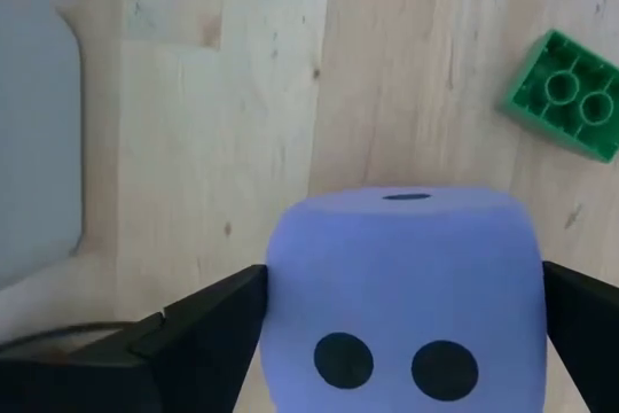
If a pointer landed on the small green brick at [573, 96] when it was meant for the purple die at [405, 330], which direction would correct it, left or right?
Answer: Left
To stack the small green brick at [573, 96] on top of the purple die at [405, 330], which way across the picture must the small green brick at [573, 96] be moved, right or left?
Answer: Left
